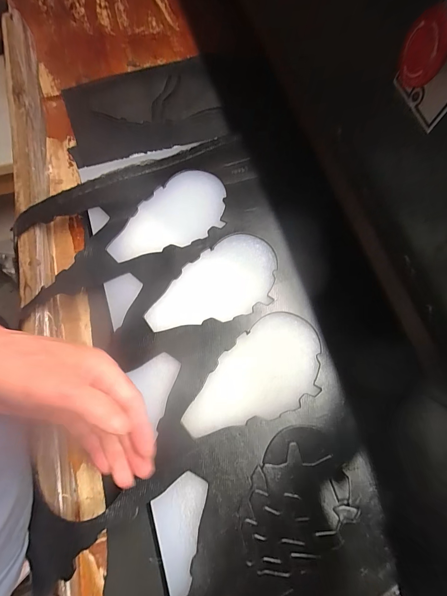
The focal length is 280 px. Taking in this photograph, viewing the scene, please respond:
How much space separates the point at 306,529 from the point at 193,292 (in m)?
0.269

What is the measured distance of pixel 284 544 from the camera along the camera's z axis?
10.31 inches

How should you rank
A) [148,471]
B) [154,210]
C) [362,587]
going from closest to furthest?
[148,471] → [362,587] → [154,210]

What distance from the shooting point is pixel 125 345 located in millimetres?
318

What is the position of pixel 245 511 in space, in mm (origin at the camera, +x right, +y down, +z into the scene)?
(21, 208, 269)

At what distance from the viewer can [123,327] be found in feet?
1.066

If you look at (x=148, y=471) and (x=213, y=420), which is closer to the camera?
(x=148, y=471)

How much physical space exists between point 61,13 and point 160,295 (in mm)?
637

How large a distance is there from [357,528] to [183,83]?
65.1 centimetres

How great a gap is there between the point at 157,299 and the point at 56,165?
0.286 metres

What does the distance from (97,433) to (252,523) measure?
6.75 inches

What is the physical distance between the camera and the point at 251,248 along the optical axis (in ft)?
1.205

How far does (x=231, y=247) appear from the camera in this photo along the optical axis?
0.367 meters

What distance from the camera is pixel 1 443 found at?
24.9cm

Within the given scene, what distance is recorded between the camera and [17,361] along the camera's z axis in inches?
7.41

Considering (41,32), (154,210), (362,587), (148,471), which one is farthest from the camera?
(41,32)

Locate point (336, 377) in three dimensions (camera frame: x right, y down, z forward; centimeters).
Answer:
(12.8, 9.0, 31.6)

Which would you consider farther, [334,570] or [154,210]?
[154,210]

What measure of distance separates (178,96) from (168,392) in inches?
18.49

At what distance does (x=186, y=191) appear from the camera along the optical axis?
390 millimetres

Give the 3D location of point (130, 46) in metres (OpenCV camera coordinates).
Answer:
(-0.171, -0.464, 0.536)

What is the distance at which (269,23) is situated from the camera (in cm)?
51.0

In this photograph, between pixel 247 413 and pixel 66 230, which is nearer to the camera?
pixel 247 413
